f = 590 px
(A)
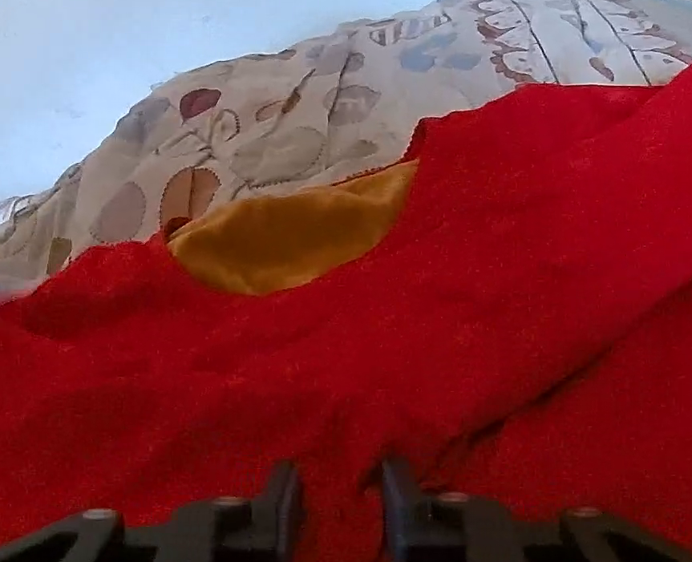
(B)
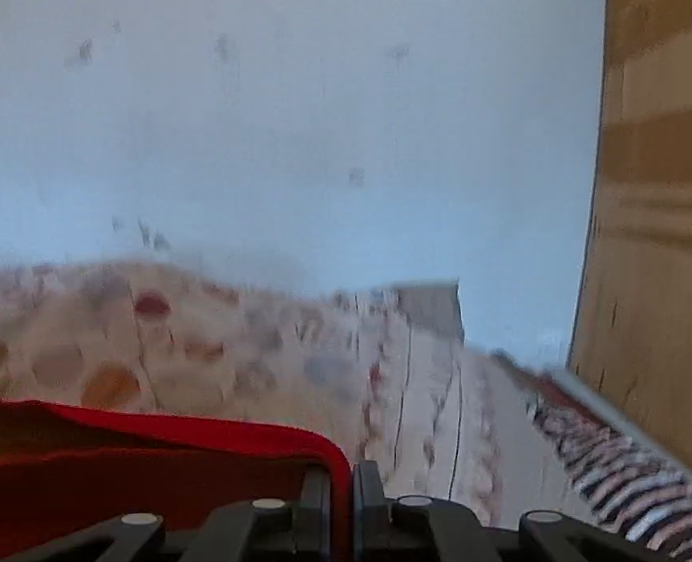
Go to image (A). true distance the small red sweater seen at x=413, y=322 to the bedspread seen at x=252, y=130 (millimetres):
318
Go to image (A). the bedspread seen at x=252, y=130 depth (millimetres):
474
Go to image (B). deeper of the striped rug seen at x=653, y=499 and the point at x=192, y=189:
point at x=192, y=189
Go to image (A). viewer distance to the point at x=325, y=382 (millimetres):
175
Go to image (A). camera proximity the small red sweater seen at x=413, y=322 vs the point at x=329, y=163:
small red sweater seen at x=413, y=322
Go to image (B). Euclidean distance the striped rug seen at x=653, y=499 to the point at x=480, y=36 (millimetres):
1245
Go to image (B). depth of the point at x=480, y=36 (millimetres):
1425
